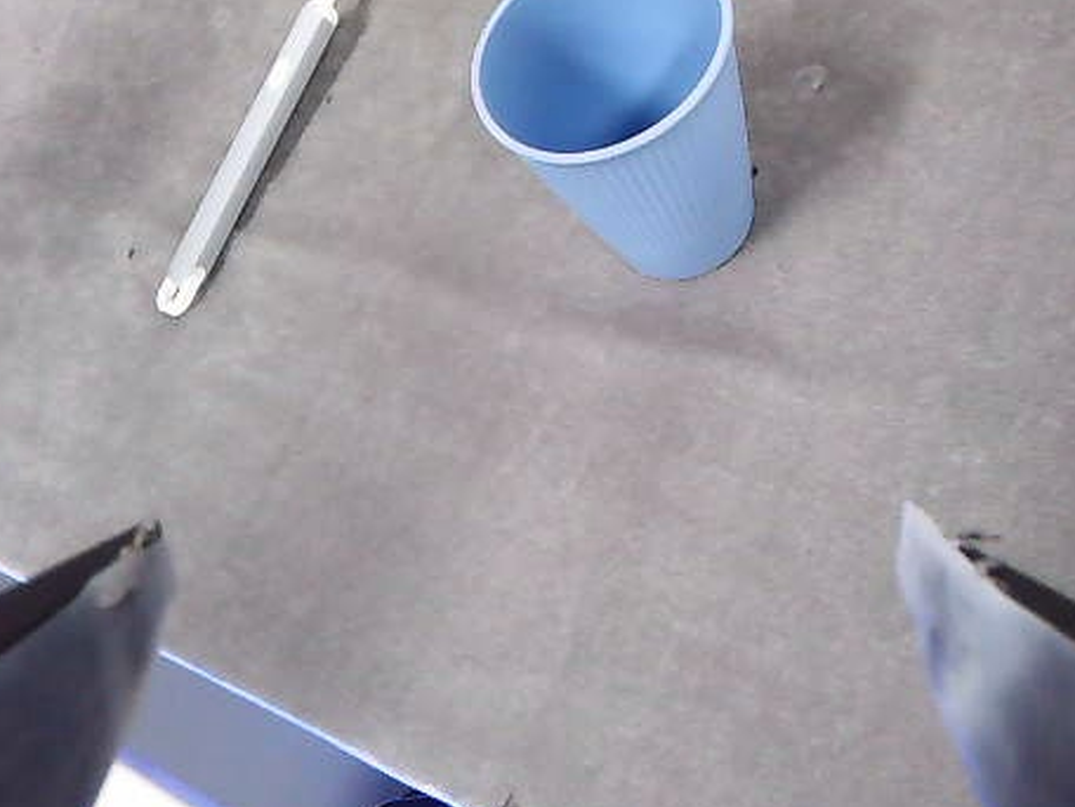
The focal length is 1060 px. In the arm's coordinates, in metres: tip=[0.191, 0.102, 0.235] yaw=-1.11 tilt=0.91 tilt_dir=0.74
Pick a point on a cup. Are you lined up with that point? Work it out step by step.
Cup: pixel (623, 105)
Going straight down, the gripper lands at: (781, 770)
Gap right in the picture ≈ -0.032 m
Gap up in the picture ≈ 0.229 m
Picture right, in the arm's axes = (cos(yaw), sin(yaw)) = (cos(-1.11), sin(-1.11)) = (0.445, -0.896)
Picture up, in the arm's axes = (-sin(yaw), cos(yaw)) = (0.896, 0.445)
Move = gap right · picture right + gap up · picture up = -0.032 · (0.445, -0.896) + 0.229 · (0.896, 0.445) = (0.191, 0.131) m
Target = tip + move = (0.191, 0.102) + (0.191, 0.131) = (0.382, 0.233) m
Distance to move = √(0.191² + 0.131²) = 0.232 m
Lined up (within 0.02 m)? 0.232 ≥ 0.02, so no
